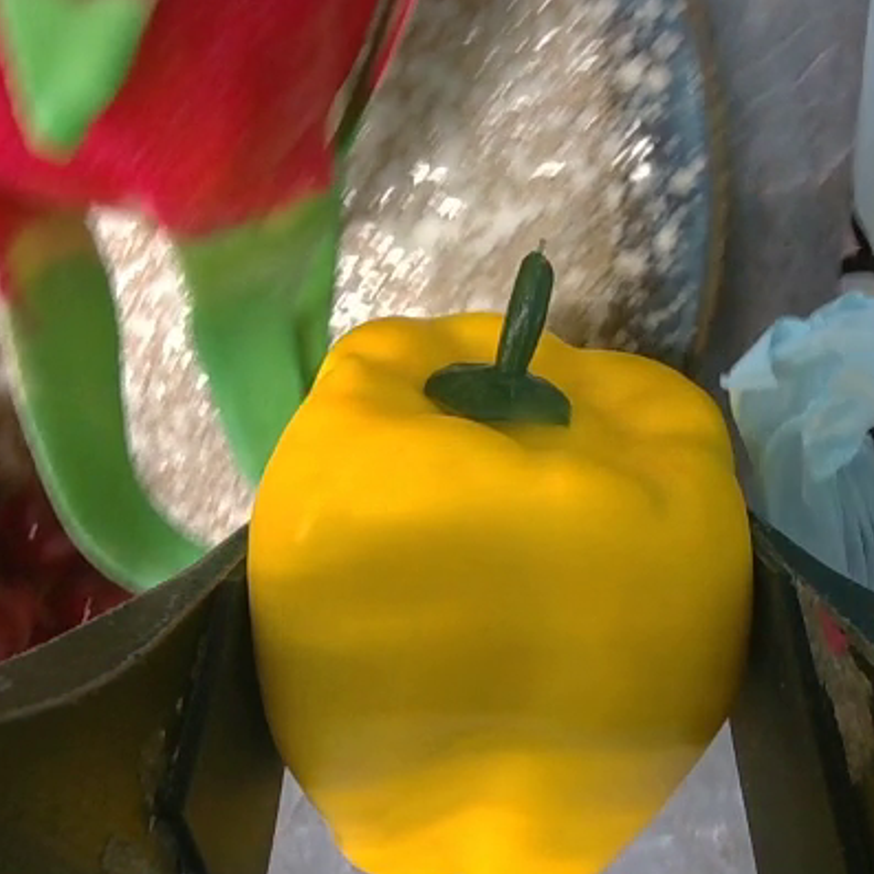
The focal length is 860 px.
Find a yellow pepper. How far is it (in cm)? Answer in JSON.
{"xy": [500, 604], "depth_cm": 10.1}
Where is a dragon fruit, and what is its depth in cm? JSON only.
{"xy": [197, 31], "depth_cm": 9.8}
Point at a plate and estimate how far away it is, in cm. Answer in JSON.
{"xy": [584, 141], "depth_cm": 16.3}
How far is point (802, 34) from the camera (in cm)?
16.3
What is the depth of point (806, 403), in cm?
14.7
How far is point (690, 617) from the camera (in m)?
0.11
